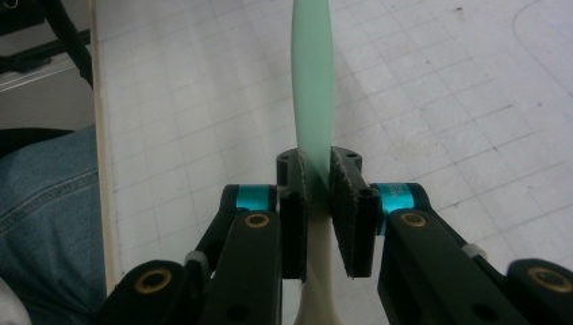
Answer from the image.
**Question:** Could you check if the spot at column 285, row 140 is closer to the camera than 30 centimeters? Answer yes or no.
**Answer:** yes

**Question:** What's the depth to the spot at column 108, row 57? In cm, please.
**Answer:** approx. 23.2 centimeters

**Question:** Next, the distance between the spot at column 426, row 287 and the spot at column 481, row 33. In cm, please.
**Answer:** approx. 20.4 centimeters

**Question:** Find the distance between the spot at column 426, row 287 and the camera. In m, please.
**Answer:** approx. 0.052 meters

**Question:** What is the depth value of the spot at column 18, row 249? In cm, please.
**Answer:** approx. 25.4 centimeters

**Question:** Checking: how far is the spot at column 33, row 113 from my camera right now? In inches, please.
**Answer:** approx. 44.3 inches

